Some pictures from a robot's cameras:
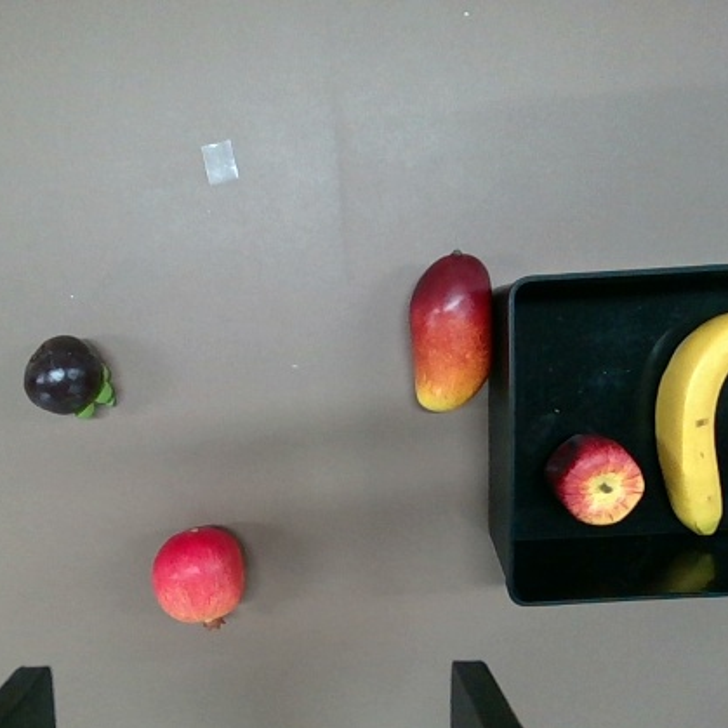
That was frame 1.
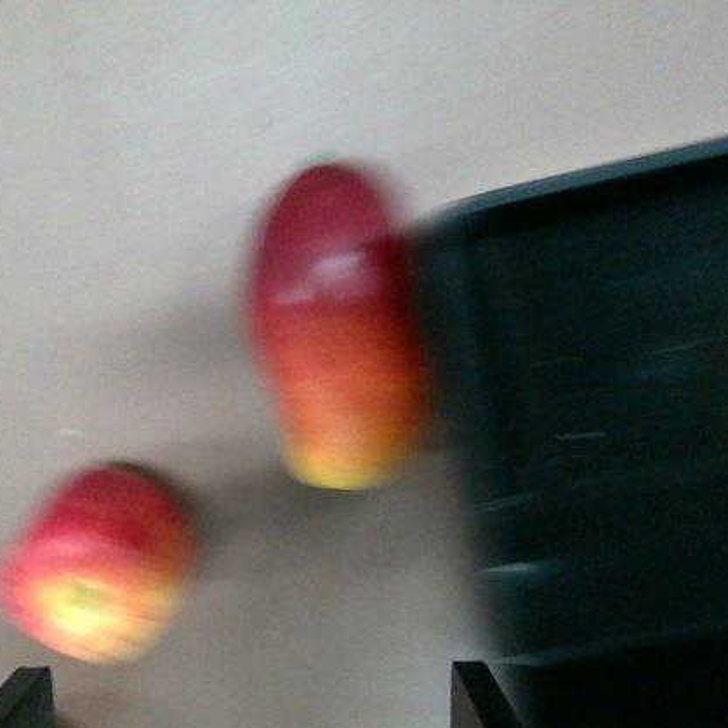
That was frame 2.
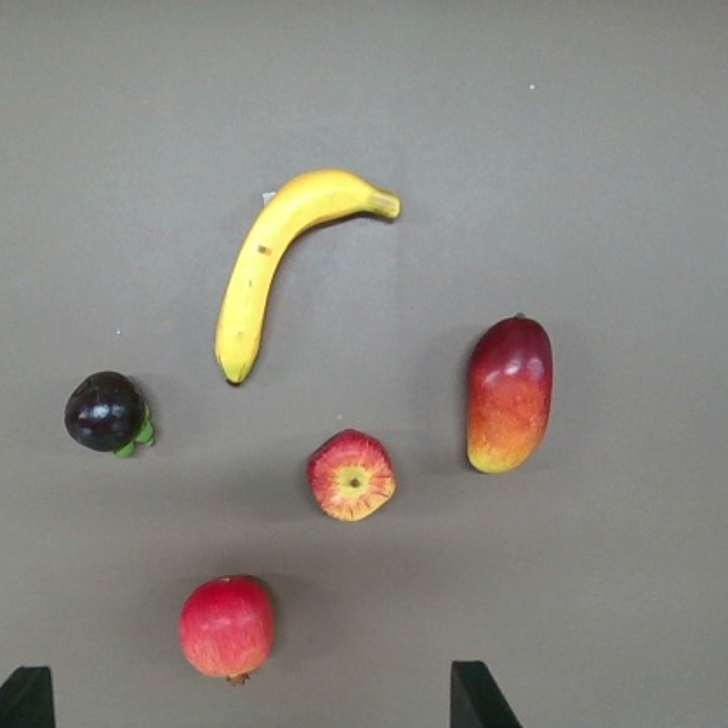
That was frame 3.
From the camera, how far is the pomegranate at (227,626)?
20.3 in
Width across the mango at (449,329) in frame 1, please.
2.3 in
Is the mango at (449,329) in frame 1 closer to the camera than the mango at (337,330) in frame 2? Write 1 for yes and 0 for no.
0
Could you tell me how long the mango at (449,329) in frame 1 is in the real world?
4.7 in
